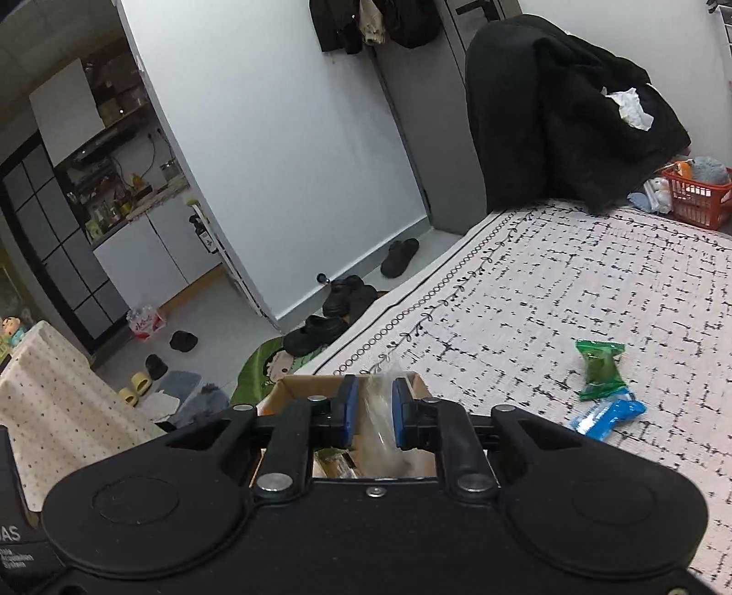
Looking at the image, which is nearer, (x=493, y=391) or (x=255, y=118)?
(x=493, y=391)

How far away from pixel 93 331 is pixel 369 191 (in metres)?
2.635

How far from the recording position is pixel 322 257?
145.9 cm

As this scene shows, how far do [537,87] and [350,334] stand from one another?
19.48 inches

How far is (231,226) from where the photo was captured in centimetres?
119.6

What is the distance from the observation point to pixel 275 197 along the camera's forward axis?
1258 millimetres

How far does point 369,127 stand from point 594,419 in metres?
1.458

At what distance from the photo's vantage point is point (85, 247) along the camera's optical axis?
6.574 ft

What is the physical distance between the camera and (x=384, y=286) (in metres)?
1.455

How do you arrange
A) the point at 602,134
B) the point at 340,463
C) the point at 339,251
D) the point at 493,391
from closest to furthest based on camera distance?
the point at 340,463 → the point at 493,391 → the point at 602,134 → the point at 339,251

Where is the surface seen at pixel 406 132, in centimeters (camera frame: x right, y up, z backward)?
(14.5, 78.6, -145.5)

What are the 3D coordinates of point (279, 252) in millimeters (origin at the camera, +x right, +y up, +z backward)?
(-390, 194, -1339)

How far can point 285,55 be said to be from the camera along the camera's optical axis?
1.068m

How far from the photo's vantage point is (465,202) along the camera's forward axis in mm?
1434

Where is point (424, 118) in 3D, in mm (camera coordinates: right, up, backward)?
(210, 782, -1310)

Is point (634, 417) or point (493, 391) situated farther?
point (493, 391)

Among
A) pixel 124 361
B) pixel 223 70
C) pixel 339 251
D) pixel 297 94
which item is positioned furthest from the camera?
pixel 124 361

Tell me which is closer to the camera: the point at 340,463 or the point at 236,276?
the point at 340,463

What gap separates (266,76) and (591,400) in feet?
4.584

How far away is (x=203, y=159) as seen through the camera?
3.458 ft

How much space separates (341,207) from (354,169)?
180mm

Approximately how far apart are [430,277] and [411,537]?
1.654ft

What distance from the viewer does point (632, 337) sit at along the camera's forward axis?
29.3cm
